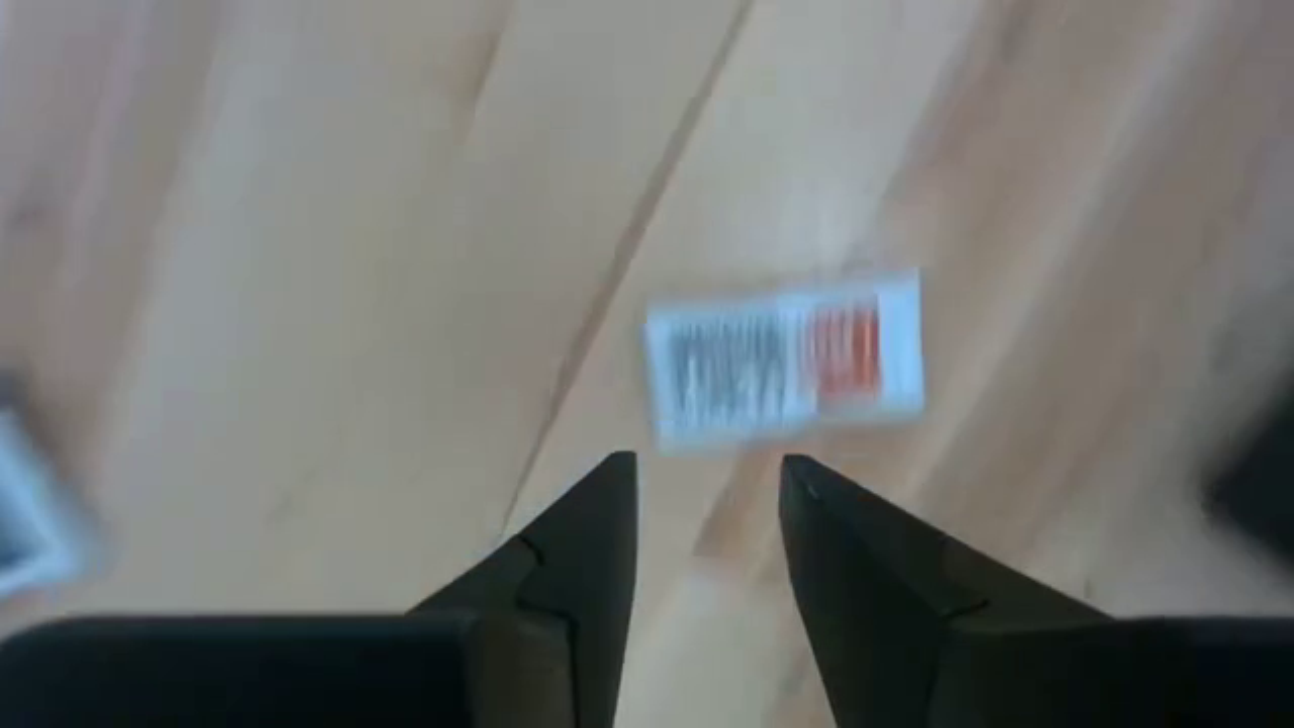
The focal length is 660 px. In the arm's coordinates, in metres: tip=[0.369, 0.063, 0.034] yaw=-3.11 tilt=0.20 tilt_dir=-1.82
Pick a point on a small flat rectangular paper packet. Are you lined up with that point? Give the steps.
Small flat rectangular paper packet: at (785, 365)
Where the gripper would land: (684, 414)
Offset right in the picture ≈ 0.023 m
Offset up in the picture ≈ 0.011 m
Picture right, in the arm's axes = (cos(yaw), sin(yaw)) = (cos(-3.11), sin(-3.11)) = (-1.000, -0.032)
Picture up, in the arm's axes = (-sin(yaw), cos(yaw)) = (0.032, -1.000)
Move = offset right · picture right + offset up · picture up = 0.023 · (-1.000, -0.032) + 0.011 · (0.032, -1.000) = (-0.023, -0.012) m
Target = tip + move = (0.369, 0.063) + (-0.023, -0.012) = (0.346, 0.051) m
Length of the move = √((-0.023)² + (-0.012)²) = 0.026 m
Lined up (within 0.02 m)? 0.026 ≥ 0.02, so no
